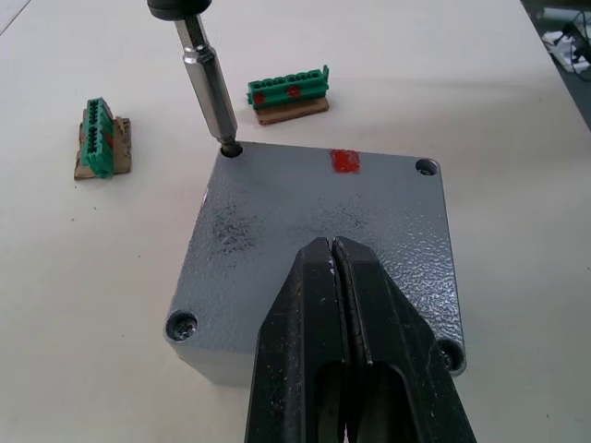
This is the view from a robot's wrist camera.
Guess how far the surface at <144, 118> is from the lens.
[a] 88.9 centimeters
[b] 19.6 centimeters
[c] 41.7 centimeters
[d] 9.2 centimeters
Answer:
b
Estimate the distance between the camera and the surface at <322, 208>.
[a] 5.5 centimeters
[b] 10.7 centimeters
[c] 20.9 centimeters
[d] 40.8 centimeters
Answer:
b
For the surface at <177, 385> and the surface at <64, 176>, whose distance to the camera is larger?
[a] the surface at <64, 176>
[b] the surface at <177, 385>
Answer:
a
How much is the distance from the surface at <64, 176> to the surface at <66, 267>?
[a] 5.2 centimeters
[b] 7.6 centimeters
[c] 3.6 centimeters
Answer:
a
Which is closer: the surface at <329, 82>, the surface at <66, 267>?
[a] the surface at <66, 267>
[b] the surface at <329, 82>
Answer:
a
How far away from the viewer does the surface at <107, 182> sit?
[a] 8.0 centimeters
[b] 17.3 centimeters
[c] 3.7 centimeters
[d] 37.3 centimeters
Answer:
b
